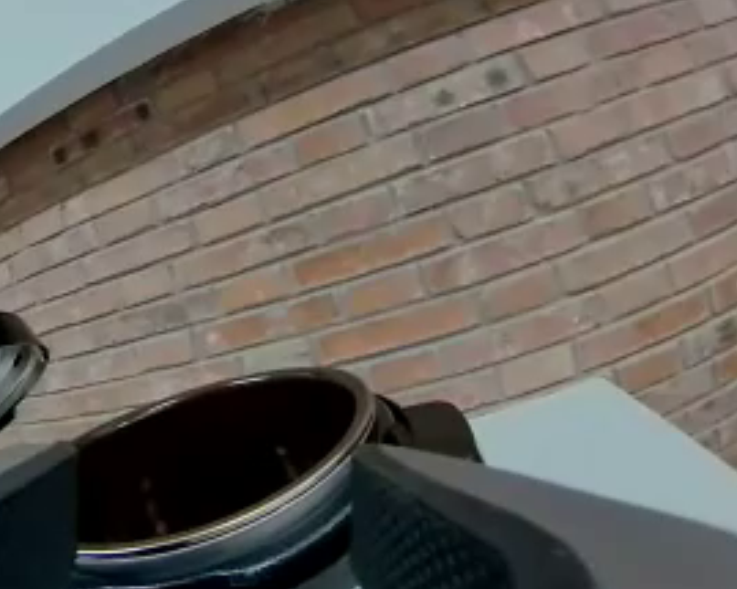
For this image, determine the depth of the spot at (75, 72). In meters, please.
0.447 m.
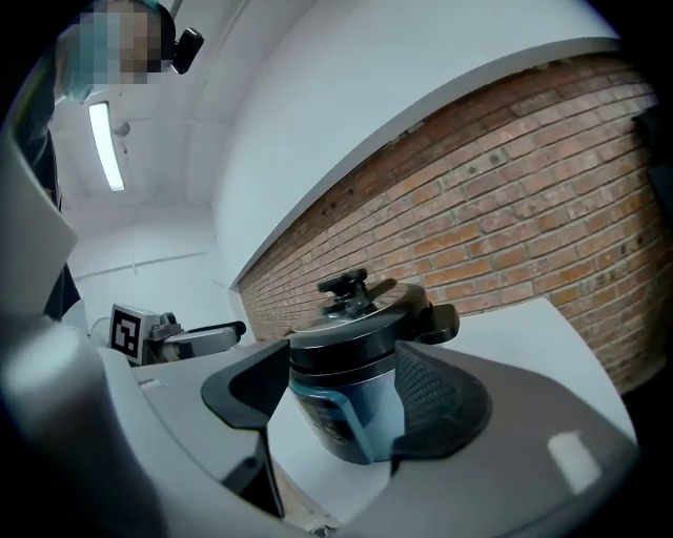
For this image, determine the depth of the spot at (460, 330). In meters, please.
0.402 m.
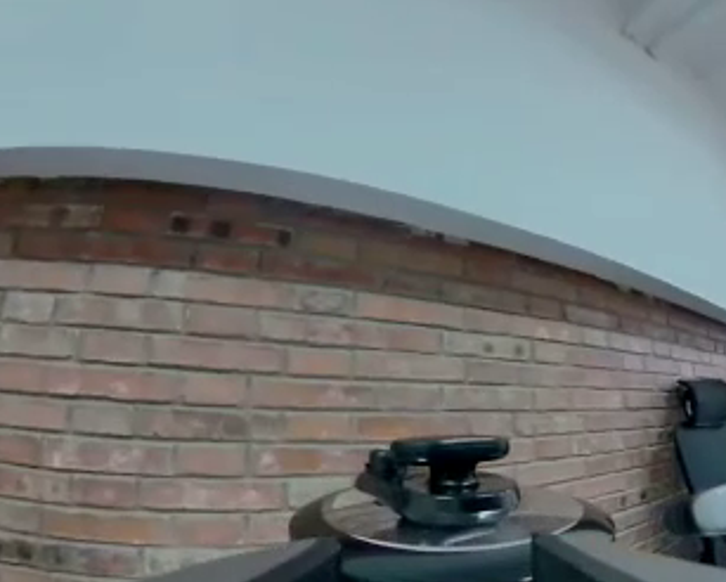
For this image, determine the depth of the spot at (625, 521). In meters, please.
0.687 m.
